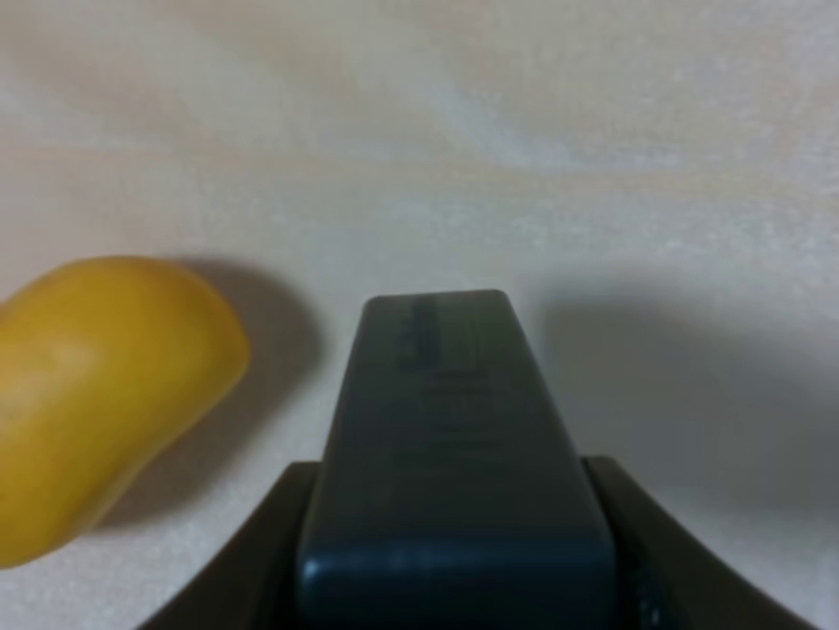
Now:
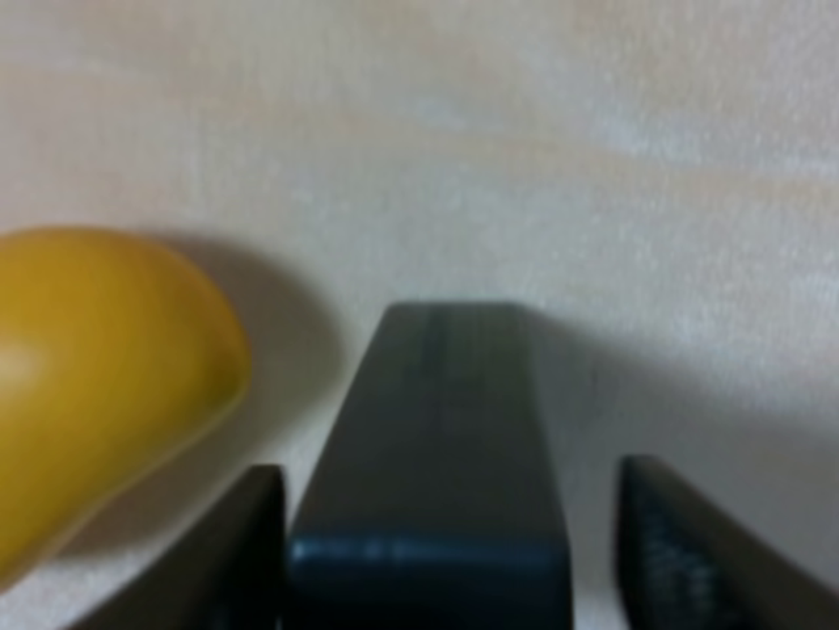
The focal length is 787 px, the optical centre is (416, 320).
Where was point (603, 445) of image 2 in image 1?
hidden
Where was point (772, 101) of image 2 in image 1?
[619, 116]
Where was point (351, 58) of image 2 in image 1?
[306, 115]
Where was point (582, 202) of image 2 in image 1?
[490, 205]
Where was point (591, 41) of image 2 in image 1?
[480, 86]
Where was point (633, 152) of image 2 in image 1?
[522, 164]
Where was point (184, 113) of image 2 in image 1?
[185, 168]
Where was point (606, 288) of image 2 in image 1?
[516, 268]
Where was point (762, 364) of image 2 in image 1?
[642, 315]
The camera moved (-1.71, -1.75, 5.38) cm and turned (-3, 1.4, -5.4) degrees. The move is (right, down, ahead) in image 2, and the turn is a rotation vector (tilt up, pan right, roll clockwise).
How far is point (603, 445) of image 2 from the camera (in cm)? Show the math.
In image 1: hidden, so can't triangulate
Depth ≈ 18.9 cm
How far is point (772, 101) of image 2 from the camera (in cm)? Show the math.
In image 1: (619, 116)
Lens distortion: small
With the camera's turn undone = (619, 116) rotated by (3, -1.4, 5.4) degrees = (622, 92)
Parallax in x = 622 - 772 = -150 px
Pixels from centre = 622 - 416 = 206 px
Depth = (focal length · move right - pixels from centre · move ahead) / parallax = (787 · (-1.71) - 206 · 5.38) / (-150) = (-1345.77 - 1108.28) / (-150) = -2454.05 / (-150) = 16.4 cm
